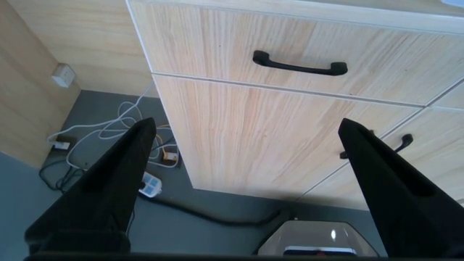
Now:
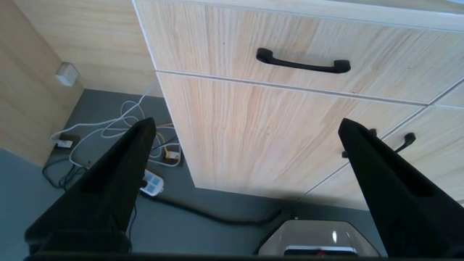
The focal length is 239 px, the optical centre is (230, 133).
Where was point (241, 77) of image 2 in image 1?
[237, 80]
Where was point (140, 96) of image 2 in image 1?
[137, 97]
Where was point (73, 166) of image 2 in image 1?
[70, 168]
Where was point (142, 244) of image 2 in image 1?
[141, 245]
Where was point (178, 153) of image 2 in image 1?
[176, 154]
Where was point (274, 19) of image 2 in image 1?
[270, 22]
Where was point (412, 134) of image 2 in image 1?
[410, 135]
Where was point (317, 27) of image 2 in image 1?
[314, 30]
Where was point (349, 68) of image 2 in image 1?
[345, 70]
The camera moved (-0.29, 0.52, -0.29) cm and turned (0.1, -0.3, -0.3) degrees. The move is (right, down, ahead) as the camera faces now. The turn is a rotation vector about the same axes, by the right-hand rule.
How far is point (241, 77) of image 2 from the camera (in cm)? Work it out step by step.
In image 1: (237, 80)
Lens distortion: small
Corrected for the turn = (237, 80) rotated by (-0.1, 0.3, 0.3) degrees = (239, 80)
Parallax in y = 80 - 77 = 3 px, too small to triangulate
Depth ≈ 37.6 cm
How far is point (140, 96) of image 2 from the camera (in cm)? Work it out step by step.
In image 1: (137, 97)
Lens distortion: small
Corrected for the turn = (137, 97) rotated by (-0.1, 0.3, 0.3) degrees = (139, 97)
Parallax in x = 139 - 140 = -1 px, too small to triangulate
Depth ≈ 116.0 cm
